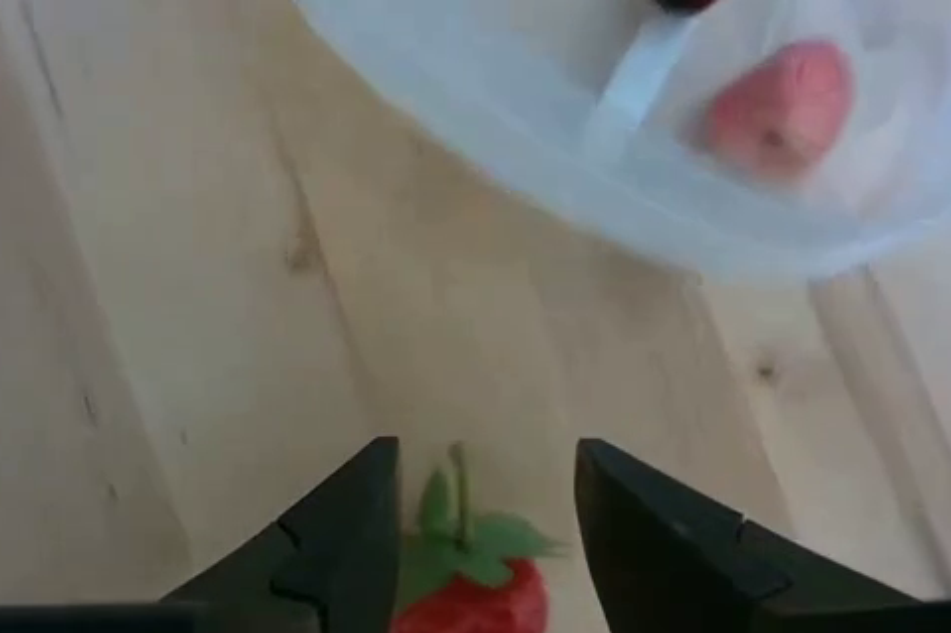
In the wrist camera image, pointing straight at the red strawberry at 473,610 requires the gripper to move down.
With respect to the gripper tips, the lateral displacement of the red strawberry at 473,610 is 0.5 centimeters to the left.
